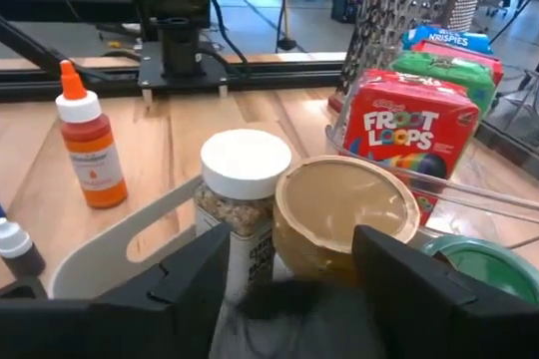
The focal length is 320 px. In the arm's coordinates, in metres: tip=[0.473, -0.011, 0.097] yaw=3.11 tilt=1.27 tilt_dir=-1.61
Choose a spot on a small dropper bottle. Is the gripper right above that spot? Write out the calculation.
Small dropper bottle: at (16, 248)
Where the gripper would land: (297, 252)
Error right in the picture ≈ -0.168 m
Error up in the picture ≈ 0.060 m
Picture right, in the arm's axes = (cos(yaw), sin(yaw)) = (cos(3.11), sin(3.11)) = (-1.000, 0.032)
Picture up, in the arm's axes = (-sin(yaw), cos(yaw)) = (-0.032, -1.000)
Move = error right × picture right + error up × picture up = -0.168 × (-1.000, 0.032) + 0.060 × (-0.032, -1.000) = (0.166, -0.065) m
Goal = tip + move = (0.473, -0.011) + (0.166, -0.065) = (0.639, -0.076) m
Length of the move = √(0.166² + (-0.065)²) = 0.178 m
Lined up (within 0.02 m)? 0.178 ≥ 0.02, so no
